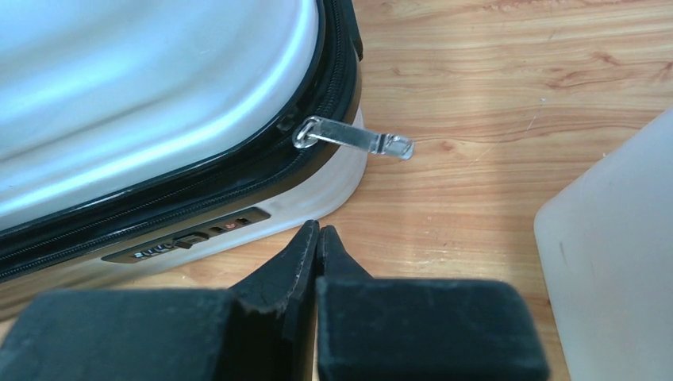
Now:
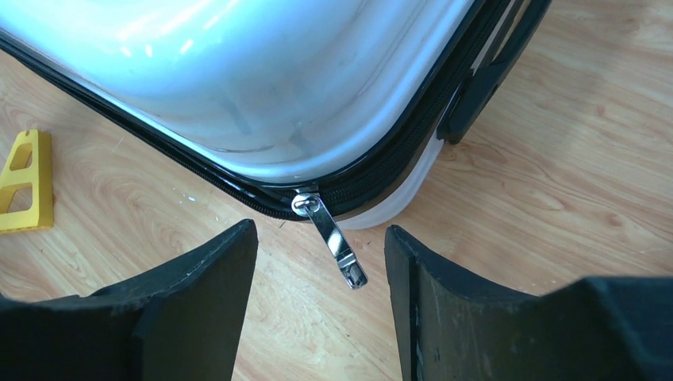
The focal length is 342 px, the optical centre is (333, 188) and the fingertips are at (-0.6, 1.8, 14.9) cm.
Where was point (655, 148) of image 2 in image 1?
[444, 81]
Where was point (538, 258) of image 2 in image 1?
[410, 205]
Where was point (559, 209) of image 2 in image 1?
[405, 158]
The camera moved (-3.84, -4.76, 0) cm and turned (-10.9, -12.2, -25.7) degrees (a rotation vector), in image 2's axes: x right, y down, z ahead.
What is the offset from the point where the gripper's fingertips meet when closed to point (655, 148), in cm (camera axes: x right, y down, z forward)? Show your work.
Match in image 1: (444, 81)
Lens distortion: small
Corrected for the turn = (444, 81) rotated by (10.9, 12.2, 25.7) degrees = (602, 79)
Shift in y = 79 - 148 = -69 px
Pixels from centre = 79 - 188 = -109 px
Depth = (focal length × move down - pixels from centre × move ahead) / shift = (342 × (-4.76) - (-109) × 0) / (-69) = (-1627.92 - 0) / (-69) = -1627.92 / (-69) = 23.6 cm
Right of the camera ≈ 22.5 cm
Down from the camera ≈ -2.8 cm
From the fingertips = (right, down, depth) - fingertips = (22.5, -2.8, 23.6) - (-0.6, 1.8, 14.9) = (23.1, -4.6, 8.7) cm
Would closing now pinch that exact spot? no
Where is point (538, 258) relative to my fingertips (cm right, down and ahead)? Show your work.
Match in image 1: (410, 205)
Lens distortion: small
Corrected for the turn = (410, 205) rotated by (10.9, 12.2, 25.7) degrees = (487, 192)
Shift in y = 192 - 258 = -66 px
Pixels from centre = 192 - 188 = 4 px
Depth = (focal length × move down - pixels from centre × move ahead) / shift = (342 × (-4.76) - 4 × 0) / (-66) = (-1627.92 - 0) / (-66) = -1627.92 / (-66) = 24.7 cm
Right of the camera ≈ 15.0 cm
Down from the camera ≈ 5.1 cm
From the fingertips = (right, down, depth) - fingertips = (15.0, 5.1, 24.7) - (-0.6, 1.8, 14.9) = (15.6, 3.3, 9.8) cm
Would closing now pinch that exact spot? no
